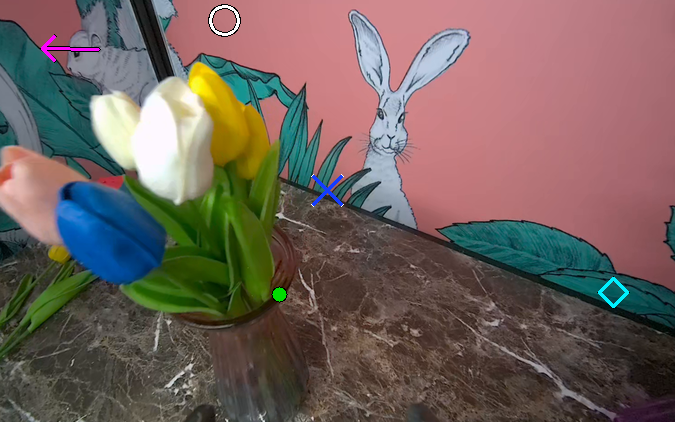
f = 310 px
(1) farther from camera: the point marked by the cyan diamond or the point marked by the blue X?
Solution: the point marked by the blue X
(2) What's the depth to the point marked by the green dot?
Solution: about 20.2 cm
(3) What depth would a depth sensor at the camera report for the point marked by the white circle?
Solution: about 57.0 cm
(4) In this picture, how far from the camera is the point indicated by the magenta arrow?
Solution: about 50.3 cm
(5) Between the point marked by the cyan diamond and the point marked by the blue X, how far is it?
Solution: about 48.6 cm
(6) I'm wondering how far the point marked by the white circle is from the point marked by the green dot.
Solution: about 55.1 cm
